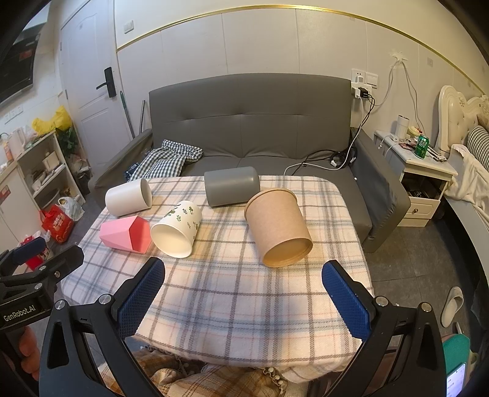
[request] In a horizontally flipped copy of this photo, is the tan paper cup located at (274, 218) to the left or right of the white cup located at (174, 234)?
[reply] Left
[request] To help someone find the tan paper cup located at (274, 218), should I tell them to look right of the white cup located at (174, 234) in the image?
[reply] Yes
